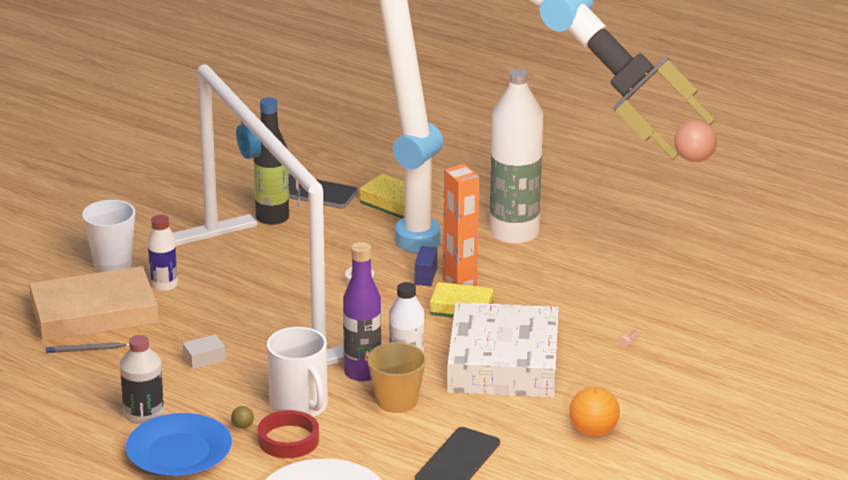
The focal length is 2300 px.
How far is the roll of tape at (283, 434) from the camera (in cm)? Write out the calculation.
True span ≈ 9.1 cm
Edges: (258, 434), (318, 434)
Apparent span = 318 - 258 = 60 px
Distance = focal length * true span / apparent span = 2300 * 9.1 / 60 = 348.8 cm
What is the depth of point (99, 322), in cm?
376.2
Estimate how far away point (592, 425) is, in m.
3.490
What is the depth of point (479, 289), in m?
3.837
